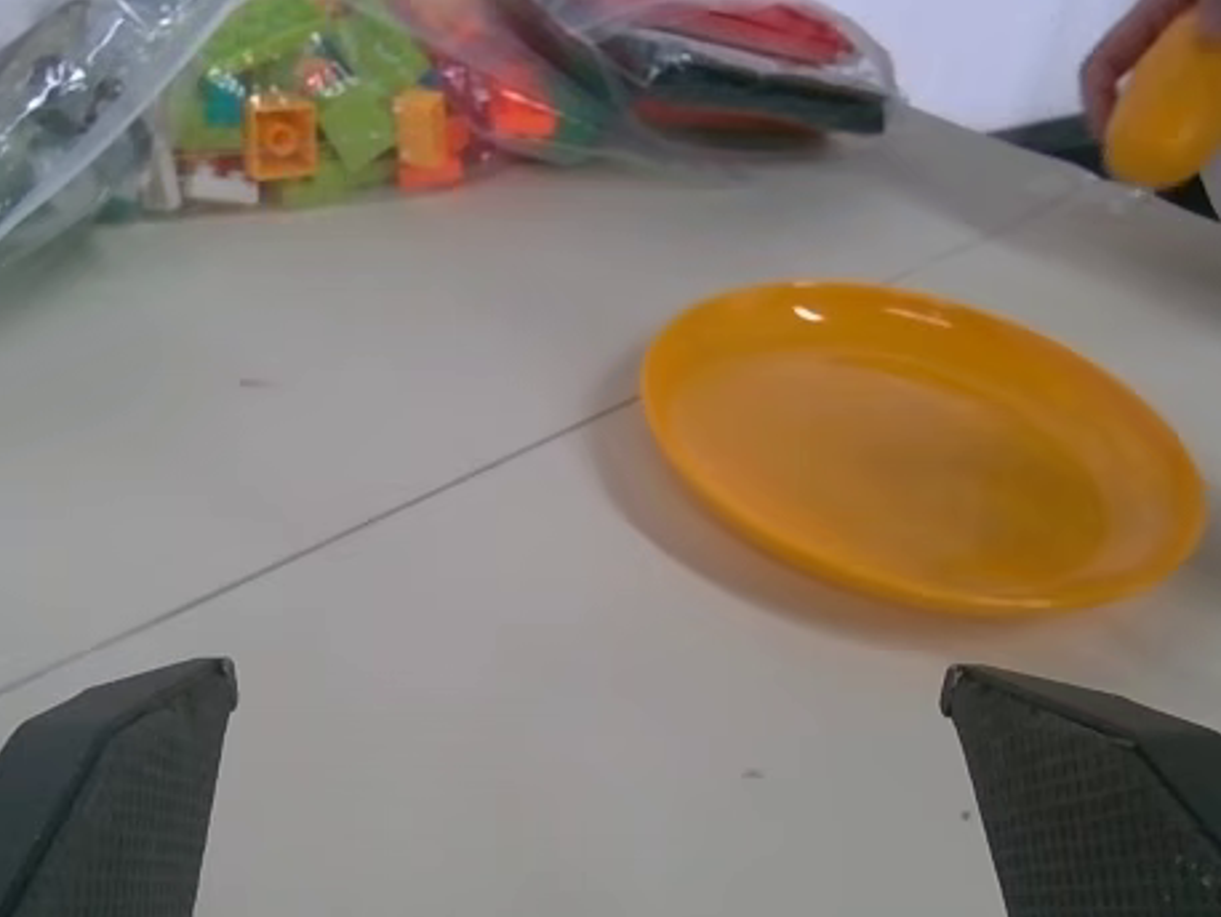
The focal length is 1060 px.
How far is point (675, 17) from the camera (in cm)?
54.3
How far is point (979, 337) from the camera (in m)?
0.436
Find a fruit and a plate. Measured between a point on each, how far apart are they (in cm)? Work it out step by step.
Fruit: pixel (1187, 89), depth: about 49.8 cm
Plate: pixel (921, 449), depth: about 39.0 cm
Gap in the image plane: about 25.6 cm
Depth gap = 49.8 - 39.0 = 10.8 cm
Total distance = sqrt(gap in the image plane^2 + depth gap^2) = sqrt(25.6^2 + 10.8^2) = 27.8 cm
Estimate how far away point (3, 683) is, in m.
0.280
